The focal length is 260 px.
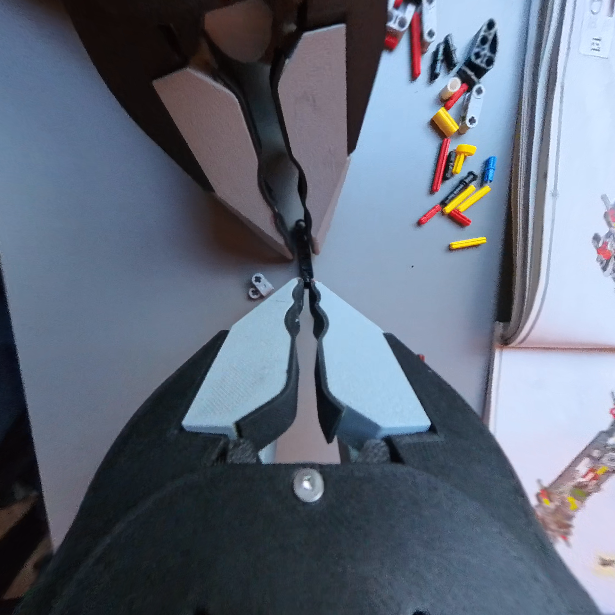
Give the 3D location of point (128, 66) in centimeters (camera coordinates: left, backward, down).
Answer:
(5.6, -8.1, -7.6)

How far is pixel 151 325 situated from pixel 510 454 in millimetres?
286

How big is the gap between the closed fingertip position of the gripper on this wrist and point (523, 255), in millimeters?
140

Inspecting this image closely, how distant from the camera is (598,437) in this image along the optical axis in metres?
0.203

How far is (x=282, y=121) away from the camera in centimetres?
9.8

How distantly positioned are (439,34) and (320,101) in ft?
0.421

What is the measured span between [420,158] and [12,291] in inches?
10.86

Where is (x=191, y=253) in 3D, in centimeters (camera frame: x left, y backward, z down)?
(7.6, -16.8, -3.5)

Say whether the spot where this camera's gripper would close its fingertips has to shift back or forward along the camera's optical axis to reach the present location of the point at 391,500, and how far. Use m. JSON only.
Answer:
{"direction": "back", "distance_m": 0.105}

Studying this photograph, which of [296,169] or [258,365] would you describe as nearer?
[258,365]

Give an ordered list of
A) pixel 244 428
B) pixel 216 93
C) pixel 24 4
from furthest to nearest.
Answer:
pixel 24 4 → pixel 216 93 → pixel 244 428

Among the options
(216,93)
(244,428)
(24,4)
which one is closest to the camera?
(244,428)

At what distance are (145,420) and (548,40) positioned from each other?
10.53 inches

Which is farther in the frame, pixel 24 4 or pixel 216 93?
pixel 24 4

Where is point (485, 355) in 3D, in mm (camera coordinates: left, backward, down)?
(-132, -191, 36)

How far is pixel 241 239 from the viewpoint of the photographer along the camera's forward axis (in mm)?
168

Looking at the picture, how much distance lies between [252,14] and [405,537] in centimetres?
15.4

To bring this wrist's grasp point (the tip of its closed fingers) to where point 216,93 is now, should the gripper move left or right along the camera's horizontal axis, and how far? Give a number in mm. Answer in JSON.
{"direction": "left", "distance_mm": 31}

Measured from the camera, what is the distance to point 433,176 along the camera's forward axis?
168 millimetres

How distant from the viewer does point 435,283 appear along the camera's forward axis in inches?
7.11

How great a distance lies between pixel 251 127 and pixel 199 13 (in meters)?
0.031

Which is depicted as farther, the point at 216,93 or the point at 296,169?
the point at 296,169

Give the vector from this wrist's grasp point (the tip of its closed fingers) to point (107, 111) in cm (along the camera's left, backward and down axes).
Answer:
(11.7, 0.1, -10.1)

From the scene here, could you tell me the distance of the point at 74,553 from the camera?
1.74 inches

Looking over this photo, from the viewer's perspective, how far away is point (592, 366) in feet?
0.630

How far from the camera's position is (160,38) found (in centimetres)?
7.7

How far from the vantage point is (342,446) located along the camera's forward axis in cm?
19.0
